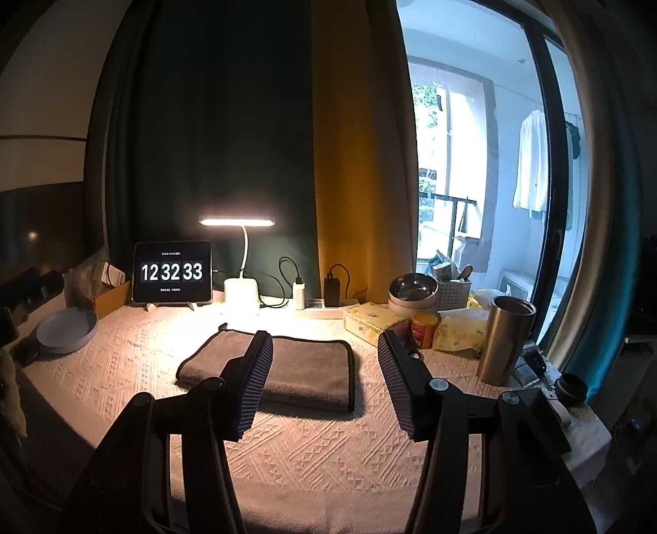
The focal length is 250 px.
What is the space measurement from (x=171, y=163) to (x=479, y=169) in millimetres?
2428

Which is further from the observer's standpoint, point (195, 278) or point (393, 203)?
point (195, 278)

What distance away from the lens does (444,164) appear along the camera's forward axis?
6.959ft

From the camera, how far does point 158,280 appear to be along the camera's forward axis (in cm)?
60.7

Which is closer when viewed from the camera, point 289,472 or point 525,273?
point 289,472

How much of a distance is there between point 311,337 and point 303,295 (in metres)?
0.117

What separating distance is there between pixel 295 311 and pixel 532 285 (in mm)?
2217

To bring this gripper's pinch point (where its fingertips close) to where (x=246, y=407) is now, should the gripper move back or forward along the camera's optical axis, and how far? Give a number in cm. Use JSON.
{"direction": "back", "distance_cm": 5.3}

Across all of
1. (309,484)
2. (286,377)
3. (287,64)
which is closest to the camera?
(309,484)

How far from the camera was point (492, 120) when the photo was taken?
1711 mm

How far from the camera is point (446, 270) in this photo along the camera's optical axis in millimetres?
586

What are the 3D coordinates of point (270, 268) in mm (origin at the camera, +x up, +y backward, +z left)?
(-1, -691, 152)

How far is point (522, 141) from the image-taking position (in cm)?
131.7

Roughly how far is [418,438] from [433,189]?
2.542 m

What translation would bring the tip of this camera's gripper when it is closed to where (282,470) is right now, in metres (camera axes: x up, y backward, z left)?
(-0.209, -0.102, 0.053)

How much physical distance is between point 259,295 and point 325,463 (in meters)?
0.537

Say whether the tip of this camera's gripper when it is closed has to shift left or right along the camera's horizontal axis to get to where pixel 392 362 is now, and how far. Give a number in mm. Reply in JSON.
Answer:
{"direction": "right", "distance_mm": 26}

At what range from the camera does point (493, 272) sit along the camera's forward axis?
7.009ft

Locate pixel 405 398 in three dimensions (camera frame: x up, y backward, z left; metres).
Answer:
(-0.045, -0.077, -0.028)

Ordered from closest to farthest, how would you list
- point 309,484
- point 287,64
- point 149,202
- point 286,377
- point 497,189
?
point 309,484 → point 286,377 → point 287,64 → point 149,202 → point 497,189

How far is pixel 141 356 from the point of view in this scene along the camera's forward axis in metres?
0.392

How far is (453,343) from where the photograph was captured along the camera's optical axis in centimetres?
45.3

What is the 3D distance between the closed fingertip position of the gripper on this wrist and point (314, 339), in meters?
0.413

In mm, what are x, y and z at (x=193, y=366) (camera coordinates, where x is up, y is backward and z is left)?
(-171, -375, 230)

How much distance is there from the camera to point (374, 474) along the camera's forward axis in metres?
0.227

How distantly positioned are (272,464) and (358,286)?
51.8cm

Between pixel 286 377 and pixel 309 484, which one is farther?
pixel 286 377
